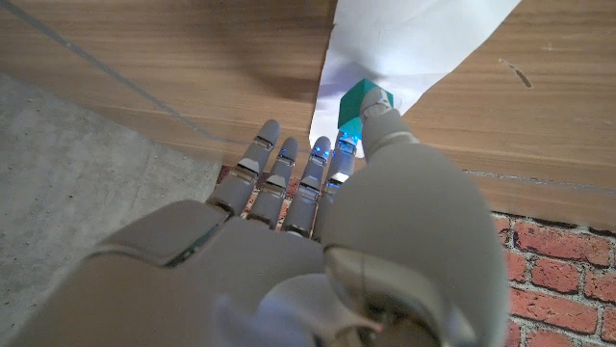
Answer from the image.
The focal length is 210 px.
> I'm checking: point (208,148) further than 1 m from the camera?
no
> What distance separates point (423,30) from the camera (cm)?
11.7 cm, roughly.
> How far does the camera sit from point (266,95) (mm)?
It's 219 mm away.
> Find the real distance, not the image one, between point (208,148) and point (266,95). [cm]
Roughly 35.1 cm in a straight line.
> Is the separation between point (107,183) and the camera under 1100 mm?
yes
